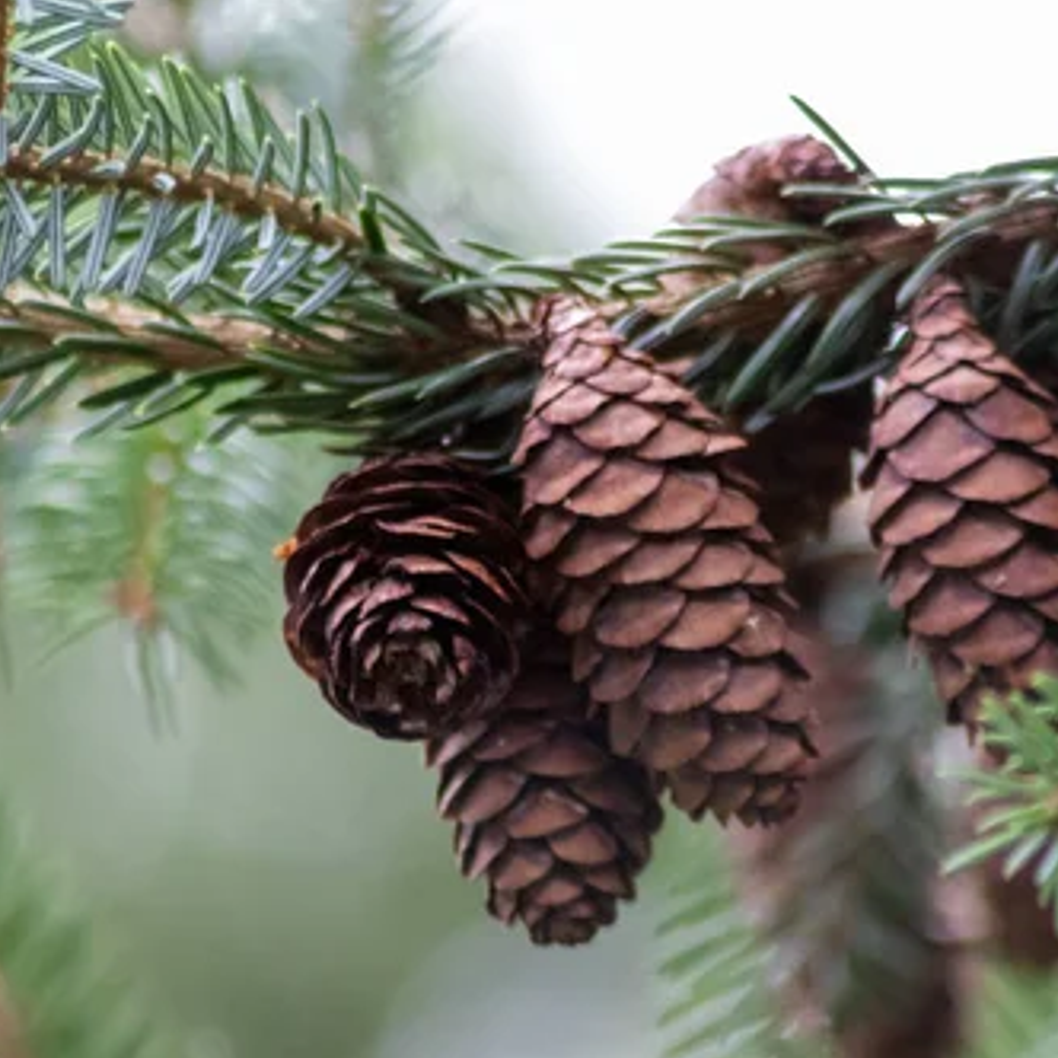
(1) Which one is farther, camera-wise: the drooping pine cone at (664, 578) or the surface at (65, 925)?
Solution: surface at (65, 925)
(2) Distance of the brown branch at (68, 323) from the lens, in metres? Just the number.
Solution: 0.304
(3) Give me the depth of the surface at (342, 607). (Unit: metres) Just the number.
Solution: 0.286
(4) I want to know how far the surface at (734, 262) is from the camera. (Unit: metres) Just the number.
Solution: 0.302
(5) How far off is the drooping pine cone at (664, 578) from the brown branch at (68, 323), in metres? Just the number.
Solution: 0.065
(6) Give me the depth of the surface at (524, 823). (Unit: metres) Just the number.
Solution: 0.289
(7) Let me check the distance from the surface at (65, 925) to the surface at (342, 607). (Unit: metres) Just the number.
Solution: 0.129
